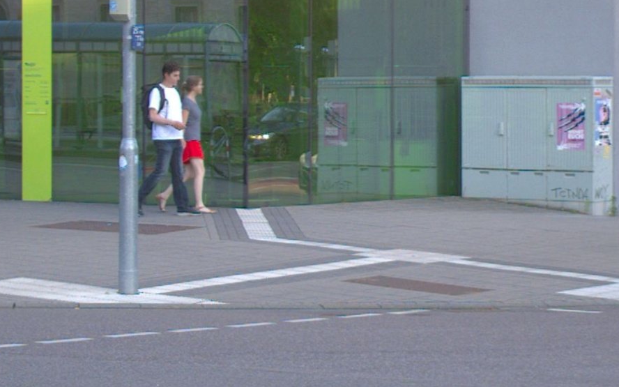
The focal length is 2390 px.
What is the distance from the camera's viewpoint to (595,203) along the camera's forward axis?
100 feet

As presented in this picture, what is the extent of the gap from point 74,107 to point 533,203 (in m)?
6.01

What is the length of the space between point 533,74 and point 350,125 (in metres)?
2.95

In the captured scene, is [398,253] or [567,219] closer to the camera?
[398,253]

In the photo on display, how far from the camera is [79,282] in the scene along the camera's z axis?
68.2 ft

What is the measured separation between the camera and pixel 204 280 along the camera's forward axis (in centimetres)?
2098

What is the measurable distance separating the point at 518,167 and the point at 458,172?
1.03 metres

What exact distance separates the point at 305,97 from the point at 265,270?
7.47 m

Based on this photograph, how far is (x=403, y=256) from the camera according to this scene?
23.2 meters

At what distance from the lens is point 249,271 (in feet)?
71.1

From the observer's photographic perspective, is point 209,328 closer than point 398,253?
Yes

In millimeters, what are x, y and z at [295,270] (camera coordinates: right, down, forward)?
(-123, 702, 21794)

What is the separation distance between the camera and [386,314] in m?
19.1

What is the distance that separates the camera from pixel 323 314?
19039 mm

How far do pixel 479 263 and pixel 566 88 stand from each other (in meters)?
8.30

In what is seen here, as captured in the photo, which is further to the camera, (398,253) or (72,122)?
(72,122)

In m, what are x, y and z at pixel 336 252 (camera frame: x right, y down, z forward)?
(0.26, 0.58, 23.45)

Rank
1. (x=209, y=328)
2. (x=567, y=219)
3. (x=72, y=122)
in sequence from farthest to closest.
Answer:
(x=72, y=122), (x=567, y=219), (x=209, y=328)

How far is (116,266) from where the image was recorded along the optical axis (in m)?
21.9

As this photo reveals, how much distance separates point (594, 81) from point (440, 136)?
98.4 inches

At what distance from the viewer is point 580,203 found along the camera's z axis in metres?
30.7

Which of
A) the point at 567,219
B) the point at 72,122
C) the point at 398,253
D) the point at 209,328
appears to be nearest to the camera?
the point at 209,328

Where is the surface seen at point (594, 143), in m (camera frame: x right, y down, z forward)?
(3.65, -0.63, 30.53)
